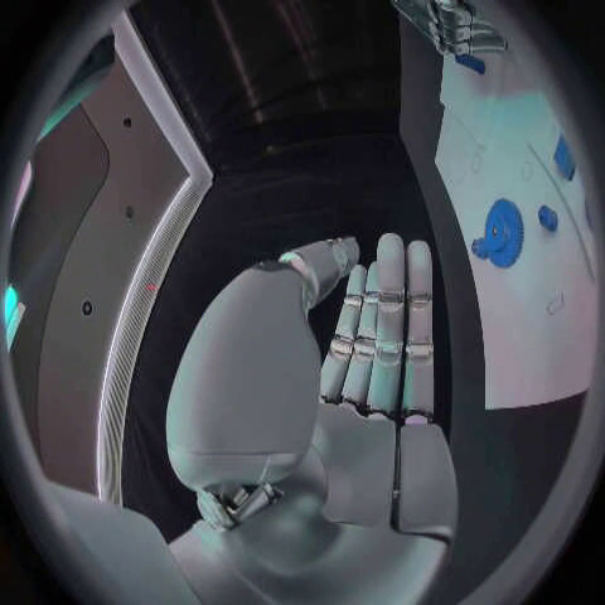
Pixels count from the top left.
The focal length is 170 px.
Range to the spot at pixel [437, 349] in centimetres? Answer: 26.6 centimeters
